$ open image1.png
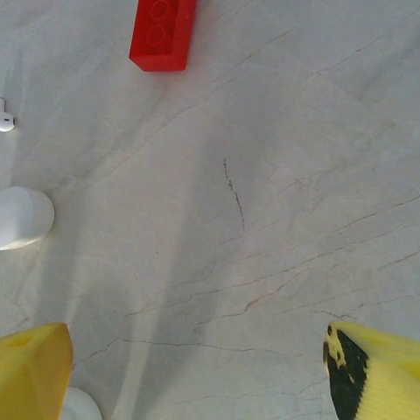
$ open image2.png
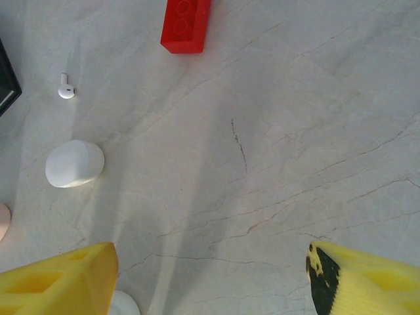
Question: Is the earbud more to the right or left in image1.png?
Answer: left

